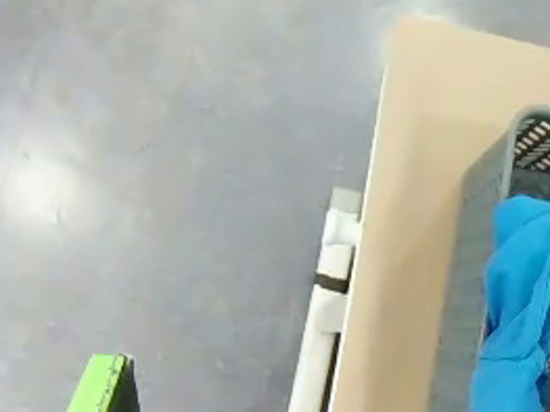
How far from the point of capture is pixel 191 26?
151.3cm

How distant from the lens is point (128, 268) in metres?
1.431

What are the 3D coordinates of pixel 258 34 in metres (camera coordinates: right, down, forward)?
(-0.035, -0.347, 1.520)

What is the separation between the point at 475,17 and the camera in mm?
1567

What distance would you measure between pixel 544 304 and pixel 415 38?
0.296 m

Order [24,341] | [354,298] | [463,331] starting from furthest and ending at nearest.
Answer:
[24,341]
[354,298]
[463,331]

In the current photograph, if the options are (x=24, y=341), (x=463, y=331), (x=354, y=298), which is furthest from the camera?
(x=24, y=341)

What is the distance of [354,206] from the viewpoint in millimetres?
1458

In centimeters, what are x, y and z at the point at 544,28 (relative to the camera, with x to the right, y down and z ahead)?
(59.7, -38.6, 157.6)

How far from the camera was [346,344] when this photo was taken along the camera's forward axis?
58.4 cm

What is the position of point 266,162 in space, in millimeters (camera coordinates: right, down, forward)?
(-17, -85, 1483)

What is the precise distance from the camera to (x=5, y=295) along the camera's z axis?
140.5 centimetres

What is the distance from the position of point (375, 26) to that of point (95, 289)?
0.778 meters

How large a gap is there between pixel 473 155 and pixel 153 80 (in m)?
0.987

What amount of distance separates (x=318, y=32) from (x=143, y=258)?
0.578 meters

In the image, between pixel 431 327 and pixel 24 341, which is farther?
pixel 24 341

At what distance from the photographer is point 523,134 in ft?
1.754

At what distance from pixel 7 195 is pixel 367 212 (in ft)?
3.364

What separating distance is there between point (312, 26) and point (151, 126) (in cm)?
39.0

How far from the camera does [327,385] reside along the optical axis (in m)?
1.417

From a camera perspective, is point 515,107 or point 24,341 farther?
point 24,341

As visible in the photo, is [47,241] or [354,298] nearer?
[354,298]

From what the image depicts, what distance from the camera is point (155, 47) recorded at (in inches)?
59.12
